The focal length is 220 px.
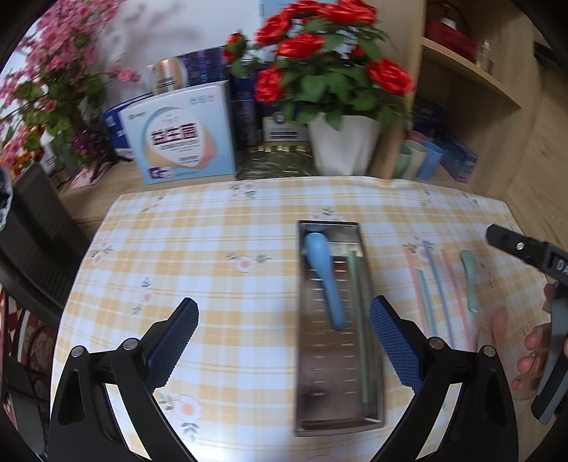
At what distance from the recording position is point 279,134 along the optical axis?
62.6 centimetres

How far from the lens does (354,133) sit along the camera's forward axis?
365 millimetres

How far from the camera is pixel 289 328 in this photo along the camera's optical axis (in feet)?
0.85

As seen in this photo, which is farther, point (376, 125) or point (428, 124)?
point (428, 124)

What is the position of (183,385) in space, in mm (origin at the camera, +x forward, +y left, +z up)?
(202, 121, -183)

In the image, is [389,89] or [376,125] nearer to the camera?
[389,89]

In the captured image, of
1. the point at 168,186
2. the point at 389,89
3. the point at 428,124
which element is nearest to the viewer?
the point at 389,89

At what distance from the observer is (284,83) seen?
0.920 feet

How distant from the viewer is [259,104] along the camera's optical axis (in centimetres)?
53.5

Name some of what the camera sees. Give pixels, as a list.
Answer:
- steel tray [376,419]

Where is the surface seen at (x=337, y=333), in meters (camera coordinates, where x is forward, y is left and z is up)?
(0.251, -0.069, -0.123)

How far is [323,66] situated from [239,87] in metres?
0.35

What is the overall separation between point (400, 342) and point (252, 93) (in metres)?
0.63

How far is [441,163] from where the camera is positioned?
0.60 m

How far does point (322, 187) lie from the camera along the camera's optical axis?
441 mm

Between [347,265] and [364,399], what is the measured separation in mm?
196

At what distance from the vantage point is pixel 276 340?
249mm

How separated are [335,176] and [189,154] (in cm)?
35.2
